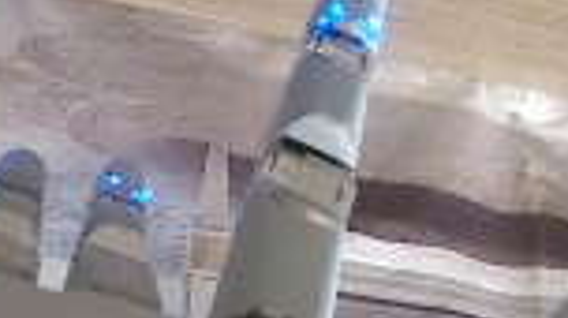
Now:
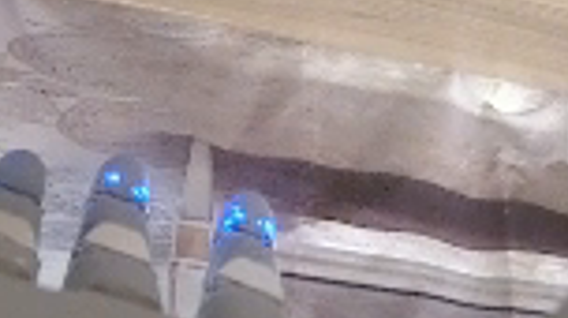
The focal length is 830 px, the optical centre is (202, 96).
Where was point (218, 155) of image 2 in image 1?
[236, 162]
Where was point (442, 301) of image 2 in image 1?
out of view
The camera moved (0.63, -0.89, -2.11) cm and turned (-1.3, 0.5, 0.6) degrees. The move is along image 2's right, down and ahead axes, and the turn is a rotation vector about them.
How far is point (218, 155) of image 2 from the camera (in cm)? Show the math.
Same point in image 1: (236, 162)
Lens distortion: small
Without the rotation = (236, 162) rotated by (1.3, -0.5, -0.6) degrees = (229, 143)
Disparity in y = 143 - 155 = -12 px
Pixels from centre = 143 - 96 = 47 px
Depth = (focal length · move down - pixels from centre · move ahead) / disparity = (830 · (-0.89) - 47 · (-2.11)) / (-12) = (-738.7 - (-99.17)) / (-12) = -639.53 / (-12) = 53.3 cm
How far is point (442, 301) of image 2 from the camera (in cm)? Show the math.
Same point in image 1: out of view, so can't triangulate
Depth by eye ≈ 52.1 cm
